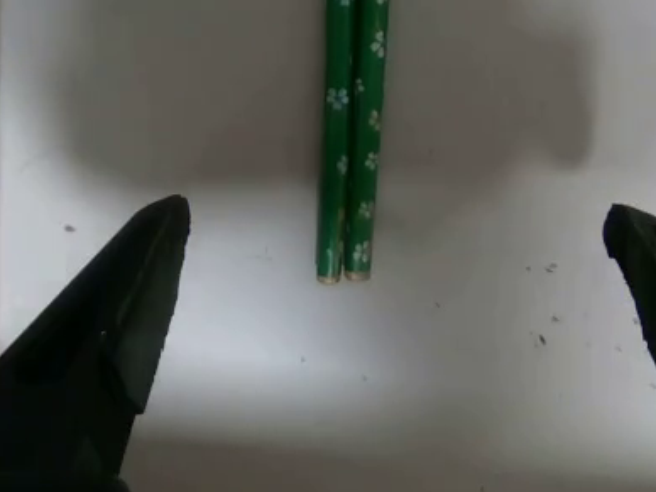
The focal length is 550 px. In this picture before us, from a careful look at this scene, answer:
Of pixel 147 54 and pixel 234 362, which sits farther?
pixel 234 362

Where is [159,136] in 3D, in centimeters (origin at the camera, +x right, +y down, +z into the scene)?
(-4.1, -2.7, 13.7)

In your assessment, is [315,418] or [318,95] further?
[315,418]

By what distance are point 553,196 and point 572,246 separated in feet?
0.055

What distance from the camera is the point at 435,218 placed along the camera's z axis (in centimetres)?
15.0

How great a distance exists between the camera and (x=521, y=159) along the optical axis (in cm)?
14.5

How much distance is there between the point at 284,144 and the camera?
13.9 cm

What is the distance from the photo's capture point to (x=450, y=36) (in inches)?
5.17

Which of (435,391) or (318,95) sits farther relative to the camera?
(435,391)

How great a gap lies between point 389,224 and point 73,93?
84 millimetres

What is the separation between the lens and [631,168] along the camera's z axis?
0.147m

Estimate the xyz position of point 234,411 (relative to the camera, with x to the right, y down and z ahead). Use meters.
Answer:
(-0.028, 0.051, 0.172)

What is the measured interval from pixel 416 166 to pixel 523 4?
0.047 meters

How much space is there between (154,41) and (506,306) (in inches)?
4.65

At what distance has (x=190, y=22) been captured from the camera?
12.6cm

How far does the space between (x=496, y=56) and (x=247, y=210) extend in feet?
0.243

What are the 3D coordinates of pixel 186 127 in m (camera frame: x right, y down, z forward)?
(-0.034, -0.029, 0.136)

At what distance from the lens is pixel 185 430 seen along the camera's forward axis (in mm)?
175

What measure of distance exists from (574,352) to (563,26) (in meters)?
0.097

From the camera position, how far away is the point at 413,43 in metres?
0.131

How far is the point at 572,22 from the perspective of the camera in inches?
5.20
